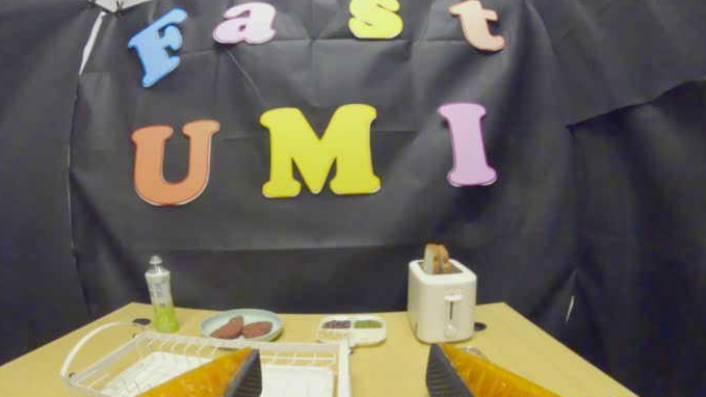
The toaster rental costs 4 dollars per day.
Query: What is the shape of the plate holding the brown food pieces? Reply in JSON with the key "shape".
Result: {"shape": "round"}
Query: distance from camera to the green bottle @ (x=159, y=296)?
Result: 0.656 metres
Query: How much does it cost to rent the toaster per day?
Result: Renting the toaster costs 4 dollars per day.
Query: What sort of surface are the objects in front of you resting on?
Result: A light yellowish-tan tabletop
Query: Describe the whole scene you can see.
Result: You are facing a table set in front of a black cloth backdrop decorated with colourful letters. On the table are a bottle with green contents, a plate of brown food, a small divided dish, a white toaster with bread in it and a white wire rack. The orange tips of your gripper show at the bottom edge of the view.
